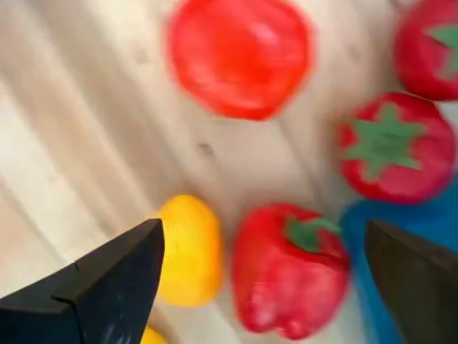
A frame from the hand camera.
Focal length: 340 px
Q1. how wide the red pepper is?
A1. Somewhere near 72mm.

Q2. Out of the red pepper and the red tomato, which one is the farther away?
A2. The red pepper is further away.

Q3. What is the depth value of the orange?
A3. Maybe 215mm.

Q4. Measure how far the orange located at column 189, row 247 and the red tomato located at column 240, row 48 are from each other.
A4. ~121mm

